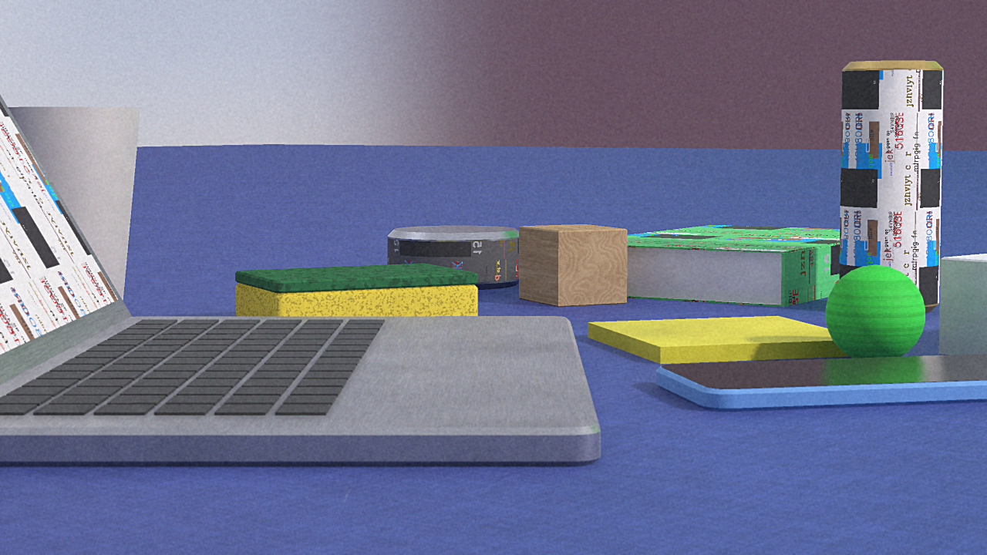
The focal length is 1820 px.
[request] Checking: how far is the tile near (x=717, y=339) from my camera right now?
A) 801 mm B) 524 mm C) 343 mm D) 224 mm
[reply] A)
[request] Give the depth of point (x=1, y=162) relative to the camera.
A) 454 mm B) 789 mm
[reply] B)
[request] Depth estimate for the laptop near (x=258, y=371), please.
A) 158 mm B) 77 mm C) 324 mm D) 666 mm
[reply] D)
